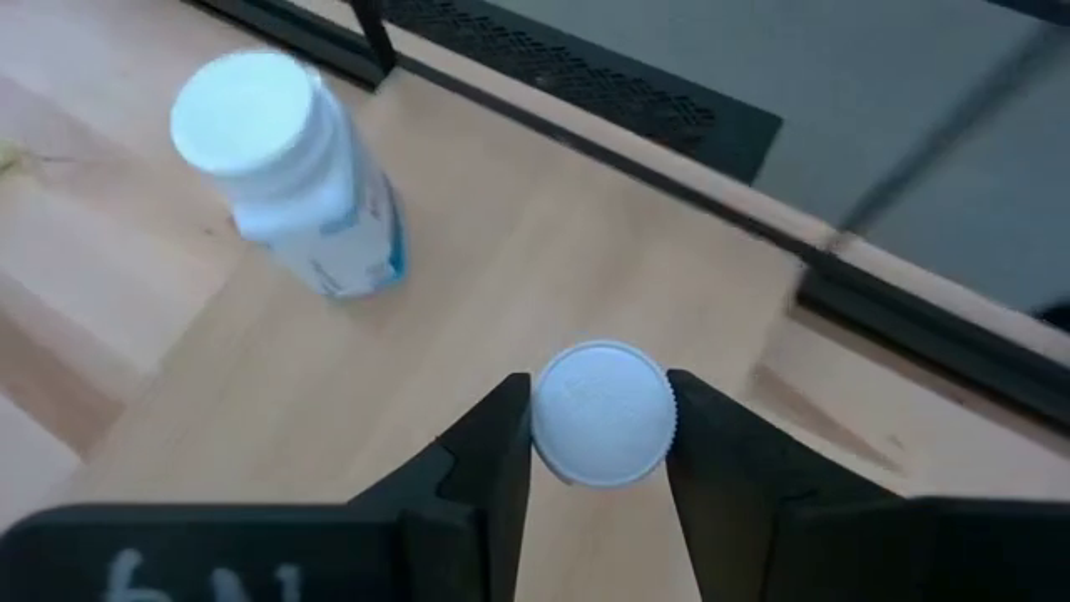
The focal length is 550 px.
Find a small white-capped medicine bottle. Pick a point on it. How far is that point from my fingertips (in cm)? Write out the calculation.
Where the fingertips would meet: pixel (596, 395), depth: about 10.9 cm
Small white-capped medicine bottle: pixel (604, 412), depth: about 9.6 cm
Ahead = object depth - fingertip depth = 9.6 - 10.9 = -1.3 cm
Right of the fingertips: about 0.0 cm
Down from the fingertips: about 0.1 cm
Straight-line distance = sqrt(ahead^2 + right^2 + down^2) = sqrt((-1.3)^2 + 0.0^2 + 0.1^2) = 1.3 cm
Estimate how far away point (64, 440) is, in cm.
25.1
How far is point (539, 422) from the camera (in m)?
0.097
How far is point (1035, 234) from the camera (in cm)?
110.1
